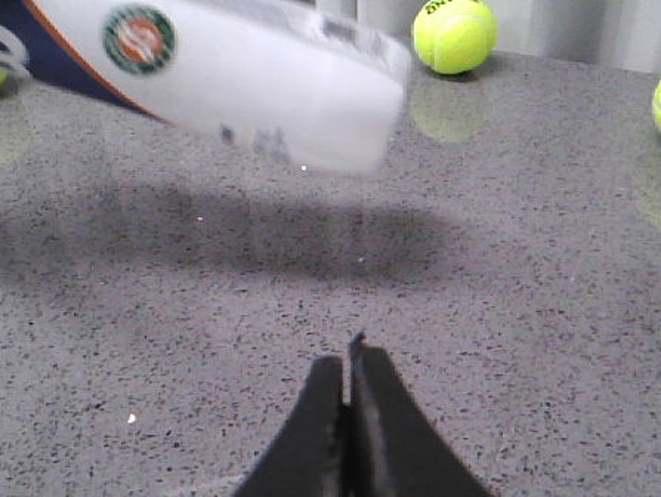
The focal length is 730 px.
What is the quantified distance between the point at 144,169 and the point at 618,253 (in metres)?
0.308

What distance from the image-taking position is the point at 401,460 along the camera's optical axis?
8.2 centimetres

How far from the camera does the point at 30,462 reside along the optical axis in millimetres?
305

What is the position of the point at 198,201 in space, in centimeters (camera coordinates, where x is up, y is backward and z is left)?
(3.0, -46.4, 8.4)

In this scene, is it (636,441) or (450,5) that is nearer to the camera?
(636,441)

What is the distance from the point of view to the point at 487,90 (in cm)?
59.3

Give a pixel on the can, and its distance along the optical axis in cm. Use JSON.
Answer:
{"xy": [212, 53], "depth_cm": 28.6}

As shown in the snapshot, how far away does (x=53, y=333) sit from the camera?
1.206ft

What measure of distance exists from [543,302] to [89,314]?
0.233 meters

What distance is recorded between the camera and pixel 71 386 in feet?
1.109

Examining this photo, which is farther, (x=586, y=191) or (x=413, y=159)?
(x=413, y=159)

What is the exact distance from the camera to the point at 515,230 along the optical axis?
43.0 cm

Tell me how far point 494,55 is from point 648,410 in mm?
413

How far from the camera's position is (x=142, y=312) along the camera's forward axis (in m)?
0.377

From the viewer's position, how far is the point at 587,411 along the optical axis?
1.045ft

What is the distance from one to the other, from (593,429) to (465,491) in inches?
10.22

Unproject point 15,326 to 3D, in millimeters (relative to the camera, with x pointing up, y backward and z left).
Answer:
(-39, -372, 158)
